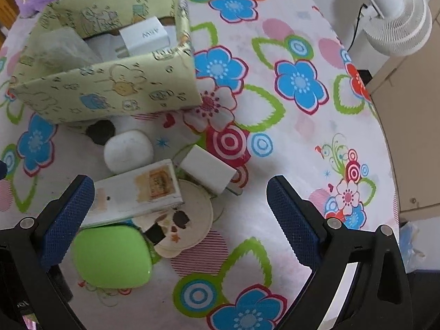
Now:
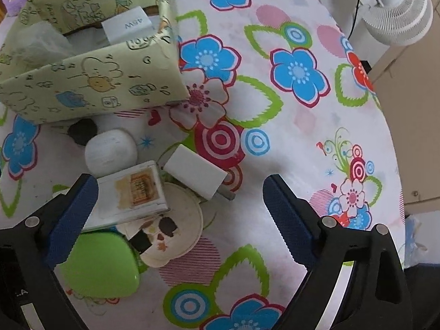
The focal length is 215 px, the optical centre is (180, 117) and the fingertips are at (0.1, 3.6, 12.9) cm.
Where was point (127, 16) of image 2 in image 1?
[144, 26]
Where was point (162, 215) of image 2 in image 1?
[176, 209]
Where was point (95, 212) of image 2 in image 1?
[113, 206]
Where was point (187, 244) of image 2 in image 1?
[198, 236]
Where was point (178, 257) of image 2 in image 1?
[189, 248]
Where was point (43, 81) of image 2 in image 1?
[70, 83]
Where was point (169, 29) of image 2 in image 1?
[189, 43]
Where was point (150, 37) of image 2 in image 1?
[174, 50]
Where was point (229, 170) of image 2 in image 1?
[236, 169]
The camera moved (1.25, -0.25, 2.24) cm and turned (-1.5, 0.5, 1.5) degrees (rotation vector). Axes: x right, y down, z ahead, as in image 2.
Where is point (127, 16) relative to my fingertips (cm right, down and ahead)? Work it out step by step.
In image 1: (144, 26)
Lens distortion: too large to triangulate
Depth ≈ 24.2 cm
Right of the camera ≈ -6.6 cm
Down from the camera ≈ -12.6 cm
From the fingertips = (right, down, depth) - fingertips = (-6.6, -12.6, 24.2) - (0.1, 3.6, 12.9) = (-6.7, -16.2, 11.3) cm
Between the fingers? no
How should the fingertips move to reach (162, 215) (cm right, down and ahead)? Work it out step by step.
In image 1: (176, 209)
Lens distortion: too large to triangulate
Depth ≈ 17.7 cm
Right of the camera ≈ -1.5 cm
Down from the camera ≈ 8.8 cm
From the fingertips = (right, down, depth) - fingertips = (-1.5, 8.8, 17.7) - (0.1, 3.6, 12.9) = (-1.6, 5.2, 4.8) cm
Between the fingers? no
